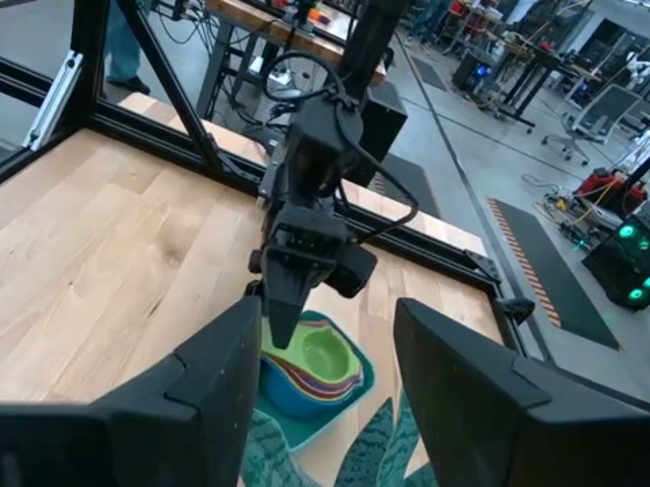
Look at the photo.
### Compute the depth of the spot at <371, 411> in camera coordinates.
Roughly 0.46 m.

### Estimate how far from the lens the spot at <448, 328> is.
0.08 m.

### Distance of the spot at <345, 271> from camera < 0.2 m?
no

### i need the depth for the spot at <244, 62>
It's 2.72 m away.

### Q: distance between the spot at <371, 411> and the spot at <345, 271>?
Close to 0.16 m.

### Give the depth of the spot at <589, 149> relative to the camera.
5.37 m.

